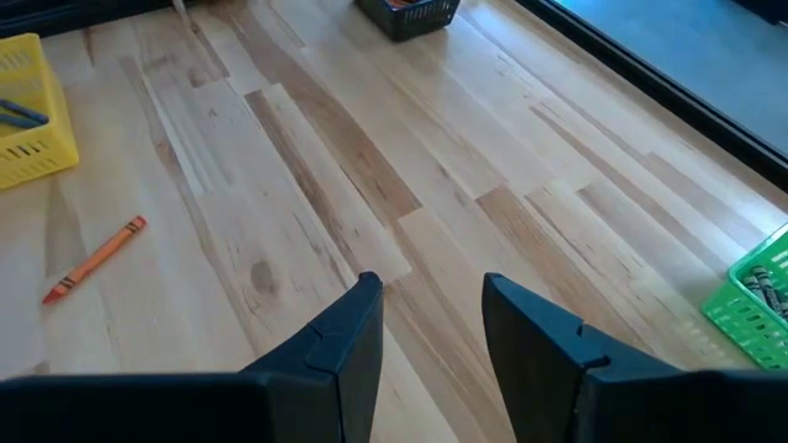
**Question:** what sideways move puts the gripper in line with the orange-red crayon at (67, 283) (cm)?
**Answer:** left 27.7 cm

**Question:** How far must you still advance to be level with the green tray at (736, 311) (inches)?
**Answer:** 6.1 in

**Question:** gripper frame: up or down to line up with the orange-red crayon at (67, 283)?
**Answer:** down

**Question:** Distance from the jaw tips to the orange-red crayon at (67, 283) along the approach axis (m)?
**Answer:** 0.179 m

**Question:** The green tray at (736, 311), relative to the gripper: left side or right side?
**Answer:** right

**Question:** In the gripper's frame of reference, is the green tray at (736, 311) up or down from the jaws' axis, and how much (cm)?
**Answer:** down 10.9 cm

